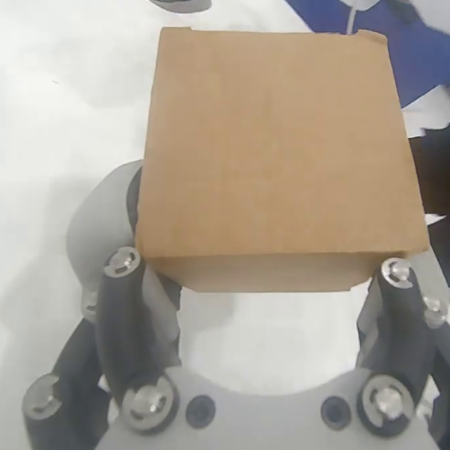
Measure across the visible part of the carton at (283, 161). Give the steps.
Physical size ≈ 7.9 cm
Endpoints: (144, 159), (413, 163)
Size in pixels = √((413 − 144)² + (163 − 159)²) = 269 px
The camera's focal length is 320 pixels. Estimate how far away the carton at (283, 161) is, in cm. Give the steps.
Distance from the camera = focal length × physical size / size in pixels = 320 × 7.9 / 269 = 9.4 cm
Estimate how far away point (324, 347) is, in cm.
25.0
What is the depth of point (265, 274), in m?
0.106
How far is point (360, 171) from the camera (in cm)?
9.2
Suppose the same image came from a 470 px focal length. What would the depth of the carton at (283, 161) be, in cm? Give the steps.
Distance from the camera = focal length × physical size / size in pixels = 470 × 7.9 / 269 = 13.8 cm
